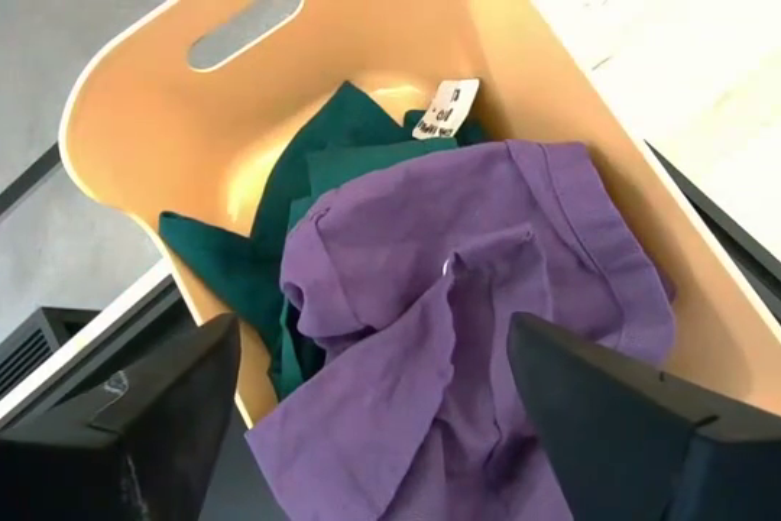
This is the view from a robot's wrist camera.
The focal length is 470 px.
How far off are the gripper fingertips from the purple towel near (459, 333)?
[1] 7.0 centimetres
[2] 3.6 centimetres
[1]
Which way and how far, horizontally and vertically, to line the fingers up with the yellow basket near (126, 130)?
[1] right: 11.0 centimetres, up: 3.6 centimetres
[2] left: 11.0 centimetres, down: 3.6 centimetres
[3] right: 11.0 centimetres, down: 3.6 centimetres
[4] left: 11.0 centimetres, up: 3.6 centimetres
[4]
What's the along-axis gap between the gripper tips and the yellow basket near (126, 130)?
[1] 43.5 centimetres
[2] 12.7 centimetres
[3] 23.5 centimetres
[2]
